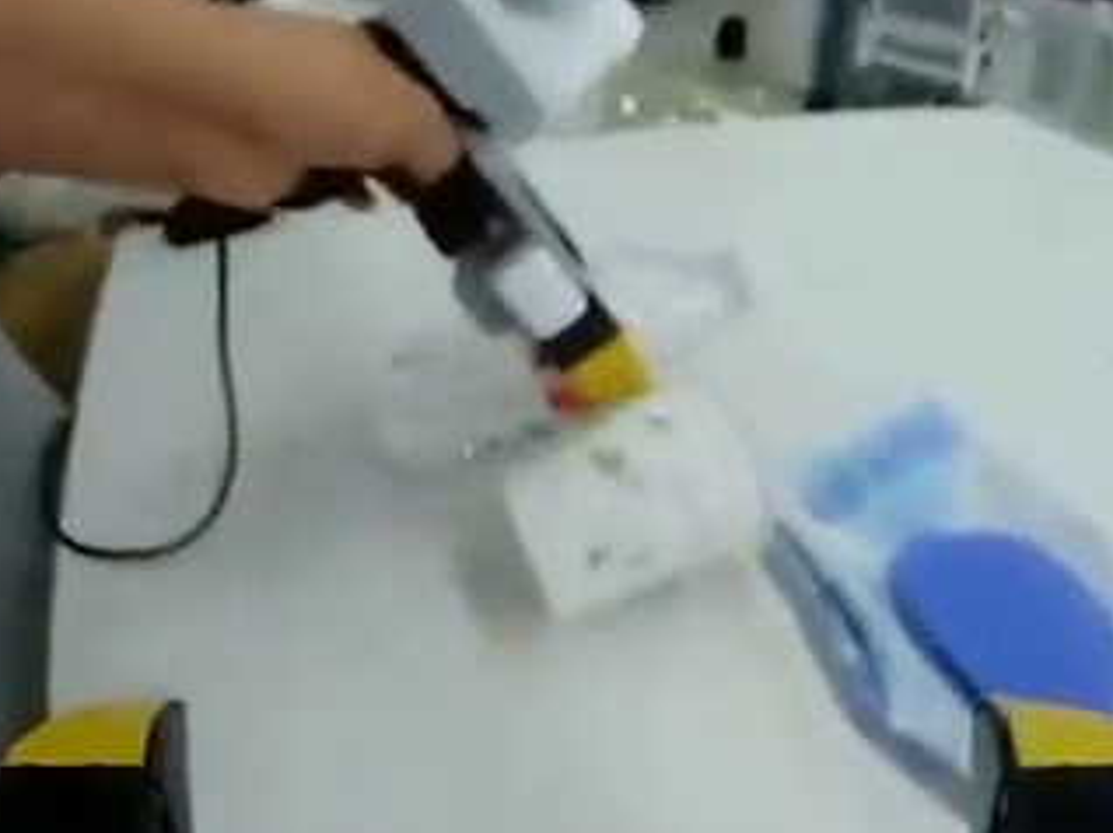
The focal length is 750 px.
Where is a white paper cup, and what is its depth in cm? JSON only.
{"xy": [649, 498], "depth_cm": 23.8}
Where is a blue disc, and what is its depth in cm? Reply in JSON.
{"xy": [992, 603], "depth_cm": 23.5}
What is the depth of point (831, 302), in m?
0.446
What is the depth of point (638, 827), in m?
0.190
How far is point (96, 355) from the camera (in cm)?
40.2
